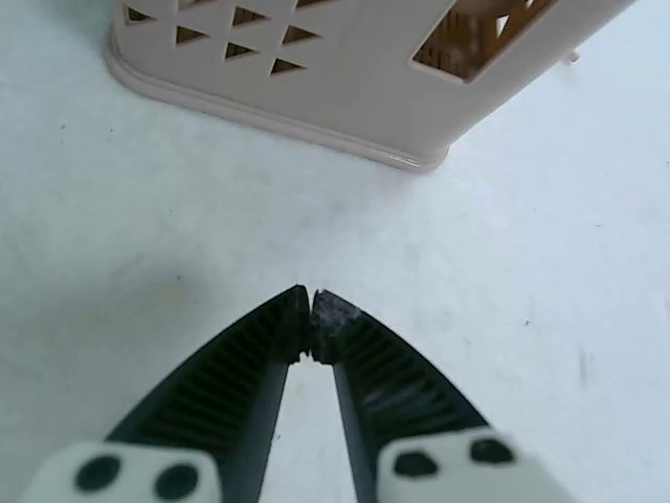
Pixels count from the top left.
[request] Estimate, in the real 3D scene, the distance from the spot at [568, 358] to the spot at [13, 133]. In inches, please. Reply in plain English.
[reply] About 9.5 inches, straight-line.
[request] Need the farther of the spot at [503, 196] and the spot at [198, 122] from the camera. Reply in plain English.
[reply] The spot at [503, 196] is farther.
[request] Is the spot at [248, 17] more in the foreground than the spot at [514, 429]?
[reply] Yep.
[request] Check: the spot at [568, 358] nearer than 10 inches to camera?
[reply] Yep.
[request] How far does the spot at [514, 429] sit from the spot at [503, 196], in inches? Reply in plain English.
[reply] Straight line: 4.3 inches.
[request] For this image, determine the depth of the spot at [462, 277]. In inches, please. Reply in plain English.
[reply] Somewhere near 8.3 inches.
